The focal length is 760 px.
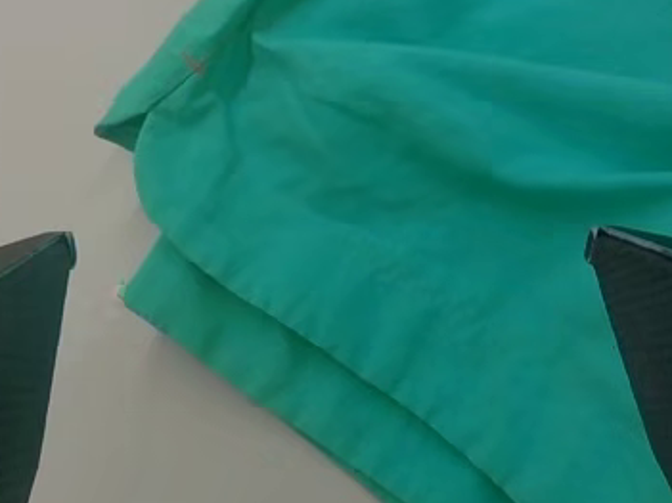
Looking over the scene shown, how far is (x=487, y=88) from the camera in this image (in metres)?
0.184

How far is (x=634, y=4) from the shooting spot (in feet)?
0.611

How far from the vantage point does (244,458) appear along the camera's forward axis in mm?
203

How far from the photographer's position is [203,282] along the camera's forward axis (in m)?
0.217

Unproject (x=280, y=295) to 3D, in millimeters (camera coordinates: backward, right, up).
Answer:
(-199, -15, -11)

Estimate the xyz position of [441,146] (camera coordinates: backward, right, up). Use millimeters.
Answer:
(-184, 25, 25)

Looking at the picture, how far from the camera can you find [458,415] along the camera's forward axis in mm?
175

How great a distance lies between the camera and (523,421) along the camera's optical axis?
0.169 metres

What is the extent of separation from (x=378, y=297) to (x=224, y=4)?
0.101m

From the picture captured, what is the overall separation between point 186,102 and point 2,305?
6.16 inches

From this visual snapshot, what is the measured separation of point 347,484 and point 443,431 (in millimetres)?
28

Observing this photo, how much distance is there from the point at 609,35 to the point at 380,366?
0.097 meters

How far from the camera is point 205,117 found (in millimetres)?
220

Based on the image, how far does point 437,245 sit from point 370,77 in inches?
1.81

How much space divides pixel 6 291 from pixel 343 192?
0.129 meters

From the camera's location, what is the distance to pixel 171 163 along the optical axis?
0.215 meters

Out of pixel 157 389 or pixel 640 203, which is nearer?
pixel 640 203

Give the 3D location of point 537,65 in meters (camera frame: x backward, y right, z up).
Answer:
(-0.182, 0.047, 0.044)

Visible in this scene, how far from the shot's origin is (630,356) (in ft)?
0.325
